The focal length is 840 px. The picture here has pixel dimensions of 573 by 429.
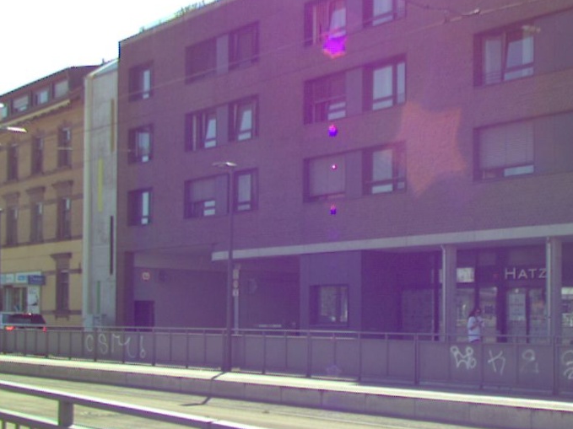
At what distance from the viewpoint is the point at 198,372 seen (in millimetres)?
19348

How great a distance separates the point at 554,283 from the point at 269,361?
10.2m

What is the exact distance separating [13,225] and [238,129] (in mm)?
20231

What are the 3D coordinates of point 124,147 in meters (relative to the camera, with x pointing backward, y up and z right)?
(-41.26, 3.05, -7.76)

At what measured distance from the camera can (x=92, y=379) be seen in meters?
19.2

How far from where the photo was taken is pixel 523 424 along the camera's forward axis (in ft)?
36.3

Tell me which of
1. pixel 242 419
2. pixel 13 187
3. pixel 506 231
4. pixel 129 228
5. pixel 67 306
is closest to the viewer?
pixel 242 419

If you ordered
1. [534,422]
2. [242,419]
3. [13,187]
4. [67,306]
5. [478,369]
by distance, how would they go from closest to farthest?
[534,422] → [242,419] → [478,369] → [67,306] → [13,187]

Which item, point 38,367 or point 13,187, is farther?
point 13,187

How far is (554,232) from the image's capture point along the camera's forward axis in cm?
2395

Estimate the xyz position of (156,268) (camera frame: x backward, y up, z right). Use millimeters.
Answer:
(-41850, -2634, -6396)

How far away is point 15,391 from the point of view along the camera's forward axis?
17891mm

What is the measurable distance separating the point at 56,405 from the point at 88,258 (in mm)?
29252

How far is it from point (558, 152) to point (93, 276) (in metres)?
26.3

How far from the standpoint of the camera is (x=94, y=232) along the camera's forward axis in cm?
4340

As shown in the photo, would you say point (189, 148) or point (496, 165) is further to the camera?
point (189, 148)

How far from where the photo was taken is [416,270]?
30.2m

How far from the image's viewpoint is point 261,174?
110 feet

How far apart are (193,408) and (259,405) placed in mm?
1155

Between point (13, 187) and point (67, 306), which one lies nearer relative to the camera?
point (67, 306)

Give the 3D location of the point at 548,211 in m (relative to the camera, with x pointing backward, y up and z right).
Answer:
(-24.12, 0.09, 7.60)

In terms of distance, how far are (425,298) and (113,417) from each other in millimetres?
18391

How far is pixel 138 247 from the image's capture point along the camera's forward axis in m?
39.7
